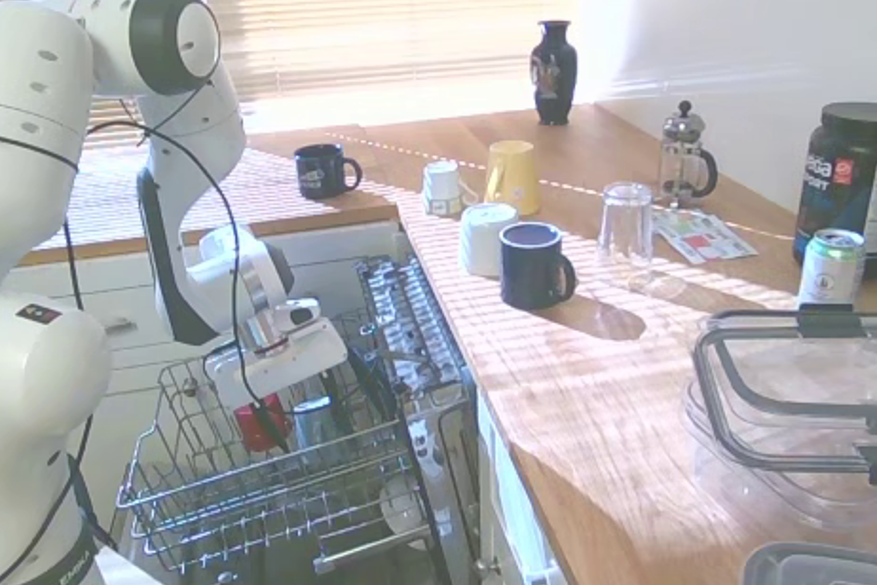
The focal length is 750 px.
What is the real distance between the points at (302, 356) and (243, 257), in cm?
20.5
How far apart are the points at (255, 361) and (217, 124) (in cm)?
41.0
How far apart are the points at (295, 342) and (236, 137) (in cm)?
36.9
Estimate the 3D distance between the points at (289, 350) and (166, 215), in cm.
32.1
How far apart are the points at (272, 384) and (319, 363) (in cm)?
7.6
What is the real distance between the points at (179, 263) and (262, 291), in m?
0.12
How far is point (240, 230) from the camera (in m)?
1.07
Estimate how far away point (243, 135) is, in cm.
88.8
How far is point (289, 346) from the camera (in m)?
1.11
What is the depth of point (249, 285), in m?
0.98
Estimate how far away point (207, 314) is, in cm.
96.0
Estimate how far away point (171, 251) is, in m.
0.91
